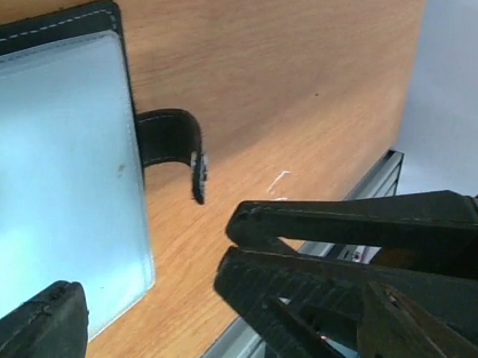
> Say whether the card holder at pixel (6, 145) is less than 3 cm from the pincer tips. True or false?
False.
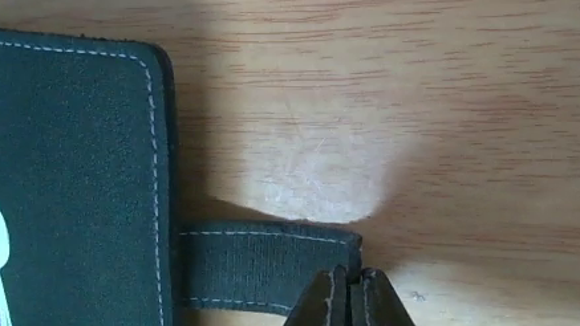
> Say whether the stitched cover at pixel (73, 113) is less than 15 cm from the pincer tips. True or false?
True.
